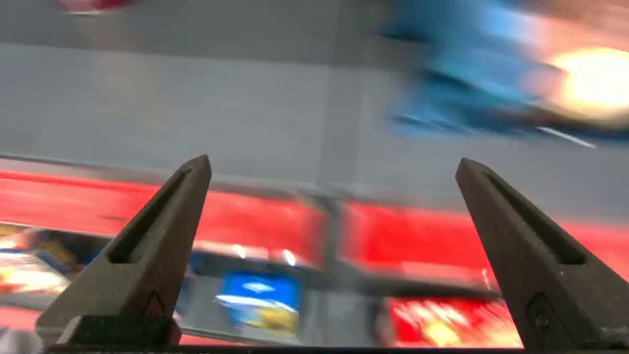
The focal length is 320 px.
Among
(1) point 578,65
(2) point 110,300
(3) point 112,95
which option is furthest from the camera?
(3) point 112,95

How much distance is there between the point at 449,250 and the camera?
0.678 feet

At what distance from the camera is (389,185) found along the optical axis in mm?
203

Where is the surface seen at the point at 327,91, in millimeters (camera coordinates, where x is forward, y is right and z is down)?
(263, 12, -69)

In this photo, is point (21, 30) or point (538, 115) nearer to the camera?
point (538, 115)

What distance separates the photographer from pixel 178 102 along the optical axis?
0.256m

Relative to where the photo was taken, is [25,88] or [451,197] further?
[25,88]

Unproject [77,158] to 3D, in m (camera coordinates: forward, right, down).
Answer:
(0.220, -0.164, -0.012)

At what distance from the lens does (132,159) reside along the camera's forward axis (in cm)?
21.8

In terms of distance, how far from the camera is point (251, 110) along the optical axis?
24.9cm

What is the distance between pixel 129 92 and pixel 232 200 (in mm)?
142

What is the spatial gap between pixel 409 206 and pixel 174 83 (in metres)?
0.217

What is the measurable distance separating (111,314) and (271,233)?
15.8cm

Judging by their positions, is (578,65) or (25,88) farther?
(25,88)

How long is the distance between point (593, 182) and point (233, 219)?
0.238 meters

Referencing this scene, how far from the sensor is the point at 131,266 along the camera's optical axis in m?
0.073

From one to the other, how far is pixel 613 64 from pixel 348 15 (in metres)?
0.236

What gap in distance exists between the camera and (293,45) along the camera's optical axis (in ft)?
1.008

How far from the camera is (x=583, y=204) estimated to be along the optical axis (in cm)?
19.4

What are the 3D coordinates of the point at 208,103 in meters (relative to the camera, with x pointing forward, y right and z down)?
(0.255, -0.083, -0.058)

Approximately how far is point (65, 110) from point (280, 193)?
0.630 ft

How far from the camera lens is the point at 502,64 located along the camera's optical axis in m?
0.194

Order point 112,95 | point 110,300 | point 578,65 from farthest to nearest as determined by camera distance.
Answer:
point 112,95 > point 578,65 > point 110,300
